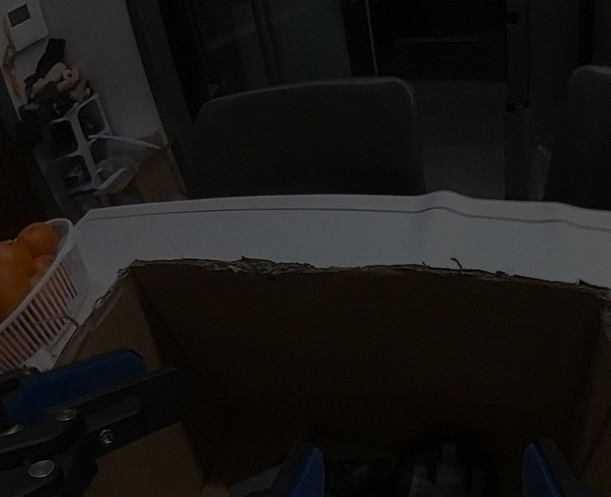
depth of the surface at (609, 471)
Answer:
From where the picture was taken, the surface at (609, 471) is about 4.0 inches away.
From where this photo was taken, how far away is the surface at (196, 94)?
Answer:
The camera is separated from the surface at (196, 94) by 65.3 inches.
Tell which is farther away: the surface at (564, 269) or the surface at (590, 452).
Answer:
In terms of distance to the camera, between the surface at (564, 269) and the surface at (590, 452) the larger belongs to the surface at (564, 269).
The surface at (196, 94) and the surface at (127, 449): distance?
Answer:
The surface at (127, 449) lies at a distance from the surface at (196, 94) of about 64.8 inches.
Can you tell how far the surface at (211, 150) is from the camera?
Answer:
The depth of the surface at (211, 150) is 26.7 inches.
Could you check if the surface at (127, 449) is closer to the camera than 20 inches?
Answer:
yep
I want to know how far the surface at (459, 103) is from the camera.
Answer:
The surface at (459, 103) appears at a camera distance of 103.1 inches.
